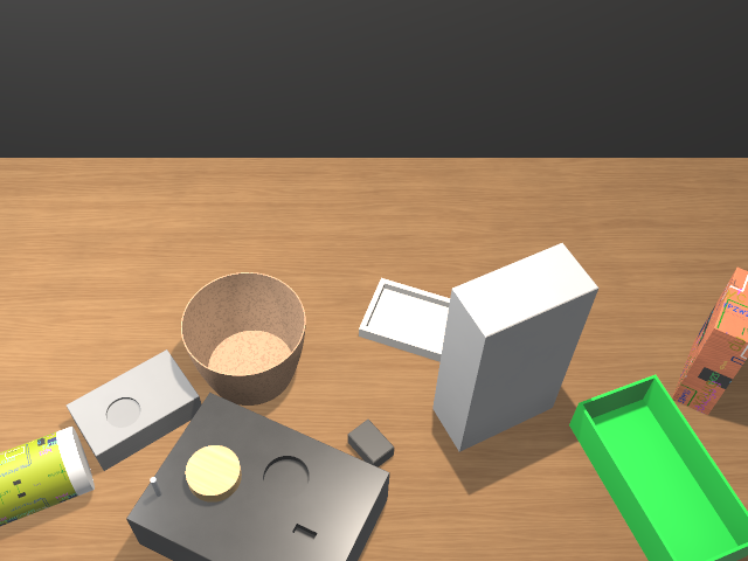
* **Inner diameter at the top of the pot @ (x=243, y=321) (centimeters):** 12
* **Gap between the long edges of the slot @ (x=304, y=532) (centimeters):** 1
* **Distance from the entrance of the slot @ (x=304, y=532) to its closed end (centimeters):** 1
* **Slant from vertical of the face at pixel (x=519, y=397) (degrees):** 0
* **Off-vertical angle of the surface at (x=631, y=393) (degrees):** 0
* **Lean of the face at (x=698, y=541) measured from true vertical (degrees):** 90
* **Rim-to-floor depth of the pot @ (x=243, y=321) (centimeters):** 9
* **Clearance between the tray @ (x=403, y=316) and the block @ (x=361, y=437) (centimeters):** 10
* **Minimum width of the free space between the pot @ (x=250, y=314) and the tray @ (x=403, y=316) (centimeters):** 7
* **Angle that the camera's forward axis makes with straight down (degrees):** 36
